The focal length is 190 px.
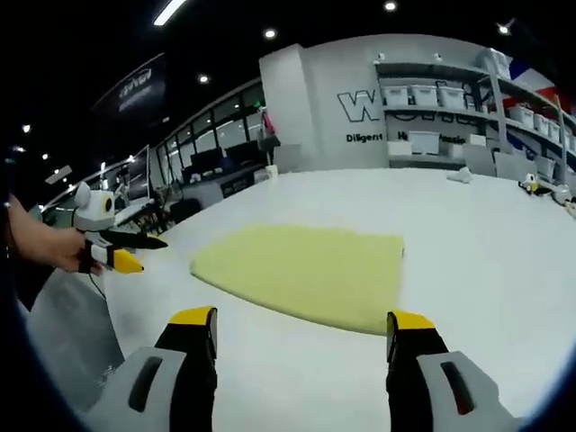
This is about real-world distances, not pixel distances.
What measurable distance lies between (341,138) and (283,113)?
0.920m

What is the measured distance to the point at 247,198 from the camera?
2.644ft

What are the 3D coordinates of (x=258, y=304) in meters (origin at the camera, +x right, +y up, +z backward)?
(-0.055, -0.110, -0.246)

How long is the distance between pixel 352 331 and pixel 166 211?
176.01 inches

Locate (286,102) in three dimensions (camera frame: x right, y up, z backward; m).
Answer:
(-0.172, 1.775, -2.325)

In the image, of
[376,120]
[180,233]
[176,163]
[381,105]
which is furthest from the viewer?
[176,163]

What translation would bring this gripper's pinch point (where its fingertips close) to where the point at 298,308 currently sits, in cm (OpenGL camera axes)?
(-1.2, -4.9, -9.9)

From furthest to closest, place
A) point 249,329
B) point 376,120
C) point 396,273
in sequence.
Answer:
point 376,120 > point 396,273 > point 249,329

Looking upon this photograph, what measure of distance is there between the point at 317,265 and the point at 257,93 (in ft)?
13.317

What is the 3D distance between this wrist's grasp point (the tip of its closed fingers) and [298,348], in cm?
8.9

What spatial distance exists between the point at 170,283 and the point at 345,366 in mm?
345

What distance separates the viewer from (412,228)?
13.73 inches

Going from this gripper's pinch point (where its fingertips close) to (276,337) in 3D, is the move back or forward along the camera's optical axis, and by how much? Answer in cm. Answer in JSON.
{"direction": "forward", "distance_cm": 6.1}

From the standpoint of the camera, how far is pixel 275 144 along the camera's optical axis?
2.588 m

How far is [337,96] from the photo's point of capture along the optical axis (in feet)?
7.262

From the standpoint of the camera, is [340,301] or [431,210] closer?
[340,301]

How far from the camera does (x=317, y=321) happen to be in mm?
203

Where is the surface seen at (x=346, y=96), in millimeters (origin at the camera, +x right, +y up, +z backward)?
(661, 1801, -2164)

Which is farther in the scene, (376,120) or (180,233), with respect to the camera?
(376,120)

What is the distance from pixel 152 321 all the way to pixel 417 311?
0.386 meters

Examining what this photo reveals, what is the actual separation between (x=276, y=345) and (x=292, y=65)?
3023 millimetres

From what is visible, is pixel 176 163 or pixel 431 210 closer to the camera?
pixel 431 210

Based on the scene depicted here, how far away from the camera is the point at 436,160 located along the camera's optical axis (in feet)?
5.042

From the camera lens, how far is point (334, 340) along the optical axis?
175 mm

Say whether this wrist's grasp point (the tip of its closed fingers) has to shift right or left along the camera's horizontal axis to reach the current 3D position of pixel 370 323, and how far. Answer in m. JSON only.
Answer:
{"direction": "right", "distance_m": 0.068}

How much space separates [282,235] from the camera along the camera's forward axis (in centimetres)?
42.0

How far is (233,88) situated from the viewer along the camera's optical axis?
3.122 metres
